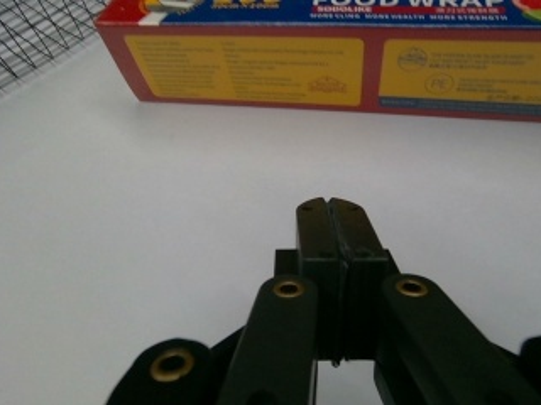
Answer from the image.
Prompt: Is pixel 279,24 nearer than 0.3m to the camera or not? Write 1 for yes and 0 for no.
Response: 1

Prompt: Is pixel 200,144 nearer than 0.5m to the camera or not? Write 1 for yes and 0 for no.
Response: 1

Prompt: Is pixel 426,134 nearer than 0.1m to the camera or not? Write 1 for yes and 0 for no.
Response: 0

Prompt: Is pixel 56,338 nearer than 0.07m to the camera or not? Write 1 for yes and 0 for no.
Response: 0

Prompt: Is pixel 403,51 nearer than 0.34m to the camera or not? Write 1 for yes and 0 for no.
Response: 1

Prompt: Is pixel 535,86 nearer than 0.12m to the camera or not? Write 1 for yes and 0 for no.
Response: 0

